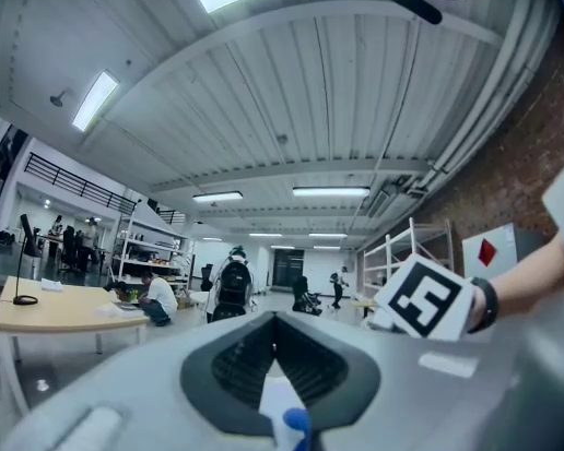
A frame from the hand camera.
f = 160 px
As far as I can tell, the spot at column 225, row 196 is 274 cm from the camera.
Given the spot at column 289, row 260 and the spot at column 336, row 167, the farther one from the lens is the spot at column 289, row 260.
The segment joining the spot at column 305, row 82 and the spot at column 190, row 145 has a length of 169 cm.
